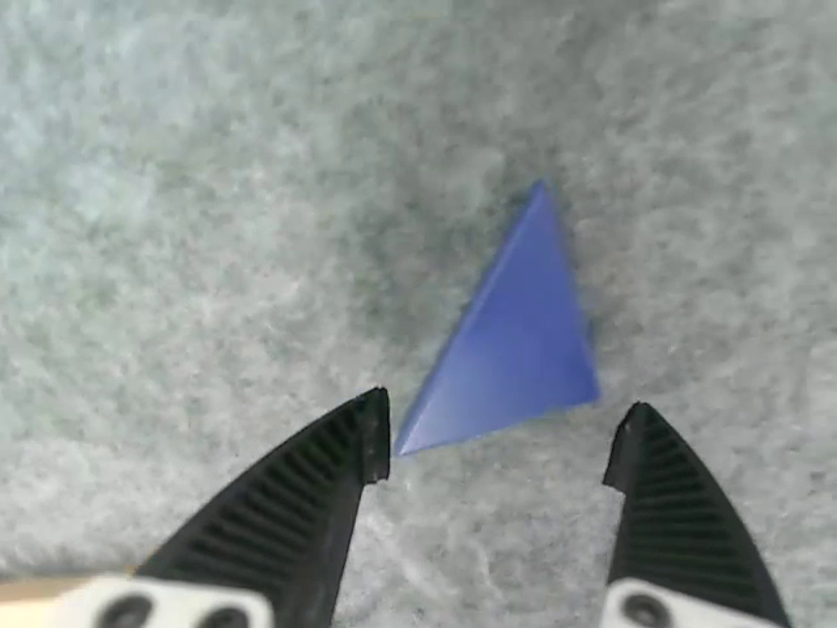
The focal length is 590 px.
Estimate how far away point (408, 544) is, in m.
0.151
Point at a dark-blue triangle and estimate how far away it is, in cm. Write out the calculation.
Pixel: (517, 334)
Edges: (463, 314), (598, 389)
Apparent size = sqrt((598 - 463)**2 + (389 - 314)**2) = 154 px
Real size ~ 3.3 cm
Depth = focal length * real size / apparent size = 590 * 3.3 / 154 = 12.6 cm
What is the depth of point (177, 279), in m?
0.131
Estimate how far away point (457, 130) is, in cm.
11.9
